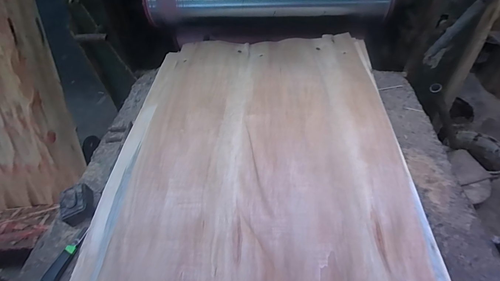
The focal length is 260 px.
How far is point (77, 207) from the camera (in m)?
0.78
